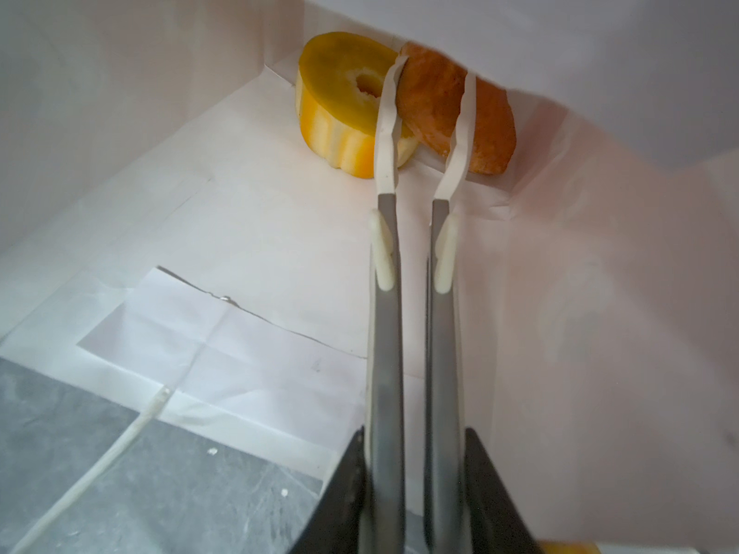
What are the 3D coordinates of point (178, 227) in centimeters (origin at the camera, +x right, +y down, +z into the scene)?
(-10.6, -2.7, 19.4)

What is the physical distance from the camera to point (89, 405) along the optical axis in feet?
0.542

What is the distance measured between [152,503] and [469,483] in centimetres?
15.7

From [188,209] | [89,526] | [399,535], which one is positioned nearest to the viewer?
[399,535]

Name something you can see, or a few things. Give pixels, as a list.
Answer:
- yellow ring-shaped bread [337,96]

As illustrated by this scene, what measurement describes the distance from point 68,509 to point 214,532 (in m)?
0.058

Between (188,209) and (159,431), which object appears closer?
(159,431)

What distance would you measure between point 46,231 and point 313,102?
0.500ft

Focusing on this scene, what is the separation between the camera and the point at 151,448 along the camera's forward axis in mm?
162

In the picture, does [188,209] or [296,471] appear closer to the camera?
[296,471]

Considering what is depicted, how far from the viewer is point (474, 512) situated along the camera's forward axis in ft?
0.193

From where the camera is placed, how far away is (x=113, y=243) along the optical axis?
0.616ft

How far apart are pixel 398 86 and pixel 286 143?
3.88 inches

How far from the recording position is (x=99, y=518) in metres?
0.153

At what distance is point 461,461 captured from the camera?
0.225 feet

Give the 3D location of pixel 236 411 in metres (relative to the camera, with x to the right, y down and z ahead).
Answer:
(-0.065, 0.064, 0.171)

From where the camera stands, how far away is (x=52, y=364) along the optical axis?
0.553 ft

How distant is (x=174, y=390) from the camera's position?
171 mm
